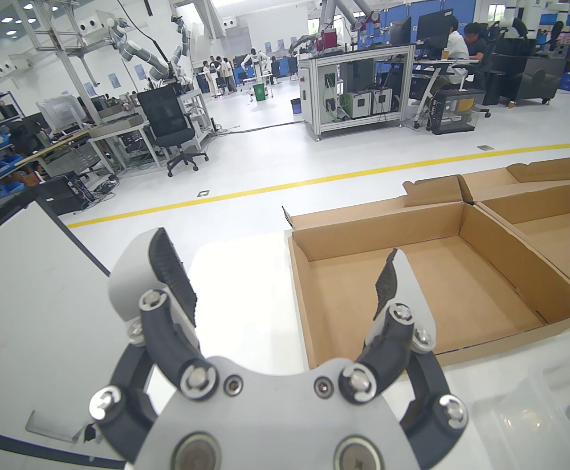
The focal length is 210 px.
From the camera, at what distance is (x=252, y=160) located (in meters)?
2.745

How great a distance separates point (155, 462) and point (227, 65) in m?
7.227

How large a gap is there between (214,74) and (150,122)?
12.816 ft

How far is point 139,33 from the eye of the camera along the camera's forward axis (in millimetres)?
3038

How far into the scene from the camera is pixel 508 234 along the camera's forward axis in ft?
0.938

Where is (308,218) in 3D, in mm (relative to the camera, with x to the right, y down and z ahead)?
(87, -57, 621)

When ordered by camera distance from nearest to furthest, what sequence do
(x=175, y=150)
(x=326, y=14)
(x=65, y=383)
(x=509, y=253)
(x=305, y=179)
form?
1. (x=509, y=253)
2. (x=65, y=383)
3. (x=305, y=179)
4. (x=326, y=14)
5. (x=175, y=150)

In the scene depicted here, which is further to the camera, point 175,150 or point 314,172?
point 175,150

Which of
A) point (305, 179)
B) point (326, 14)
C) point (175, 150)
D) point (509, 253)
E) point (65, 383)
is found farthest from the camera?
point (175, 150)

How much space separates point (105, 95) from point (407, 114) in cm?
495.5

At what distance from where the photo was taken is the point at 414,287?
9.3 centimetres

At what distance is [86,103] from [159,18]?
1858mm

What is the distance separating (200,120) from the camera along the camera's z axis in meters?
3.736

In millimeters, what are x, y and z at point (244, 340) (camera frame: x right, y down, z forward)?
(-52, 157, 324)

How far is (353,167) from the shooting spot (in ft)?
7.116

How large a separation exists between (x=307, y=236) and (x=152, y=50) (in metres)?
4.484

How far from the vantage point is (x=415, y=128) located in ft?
8.809

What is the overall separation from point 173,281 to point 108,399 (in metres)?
0.048

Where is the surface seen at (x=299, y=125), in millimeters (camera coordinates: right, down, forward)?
(357, -1906, 3561)

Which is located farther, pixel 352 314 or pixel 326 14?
pixel 326 14

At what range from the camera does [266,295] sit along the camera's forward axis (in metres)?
0.379

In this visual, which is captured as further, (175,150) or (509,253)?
(175,150)

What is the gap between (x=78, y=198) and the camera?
2.542 metres
